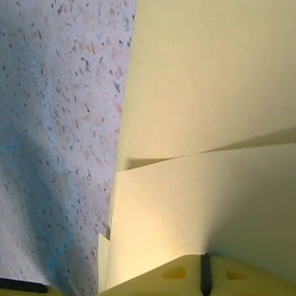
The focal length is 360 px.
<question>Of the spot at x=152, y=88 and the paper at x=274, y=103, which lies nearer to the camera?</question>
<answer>paper at x=274, y=103</answer>
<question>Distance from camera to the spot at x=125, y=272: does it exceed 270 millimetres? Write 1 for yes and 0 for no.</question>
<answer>0</answer>
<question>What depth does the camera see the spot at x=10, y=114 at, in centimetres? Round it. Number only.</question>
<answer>20</answer>
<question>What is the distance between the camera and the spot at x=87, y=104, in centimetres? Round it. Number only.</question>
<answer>13</answer>
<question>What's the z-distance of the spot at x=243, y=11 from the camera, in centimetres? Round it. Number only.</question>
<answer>6</answer>
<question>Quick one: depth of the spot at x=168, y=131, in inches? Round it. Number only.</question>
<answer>4</answer>
